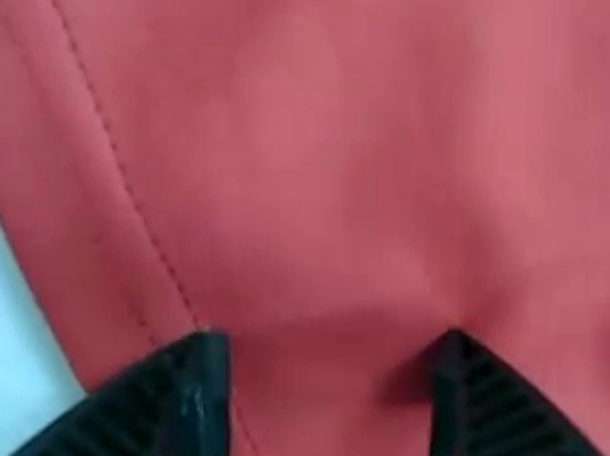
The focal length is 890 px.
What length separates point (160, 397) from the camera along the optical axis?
114mm

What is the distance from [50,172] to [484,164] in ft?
0.192

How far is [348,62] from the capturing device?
0.385 ft

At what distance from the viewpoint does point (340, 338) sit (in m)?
0.127

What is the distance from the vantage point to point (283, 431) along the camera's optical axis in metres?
0.131

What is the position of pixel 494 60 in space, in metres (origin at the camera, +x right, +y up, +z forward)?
(0.025, 0.022, 0.118)

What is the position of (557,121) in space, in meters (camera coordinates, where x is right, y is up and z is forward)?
(0.034, 0.014, 0.121)

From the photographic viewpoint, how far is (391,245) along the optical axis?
0.405 feet

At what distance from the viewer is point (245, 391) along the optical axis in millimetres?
129

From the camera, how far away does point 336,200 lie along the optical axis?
0.121 metres

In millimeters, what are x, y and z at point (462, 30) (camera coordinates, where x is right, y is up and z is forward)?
(20, 26, 117)

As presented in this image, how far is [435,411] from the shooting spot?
11.9cm

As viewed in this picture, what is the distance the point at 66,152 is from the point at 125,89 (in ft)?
0.038

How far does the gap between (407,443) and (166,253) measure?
46 millimetres

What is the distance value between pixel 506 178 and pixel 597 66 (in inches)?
0.73

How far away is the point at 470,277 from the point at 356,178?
0.022 metres

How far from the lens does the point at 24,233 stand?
0.121 m

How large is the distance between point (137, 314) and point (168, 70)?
1.35 inches
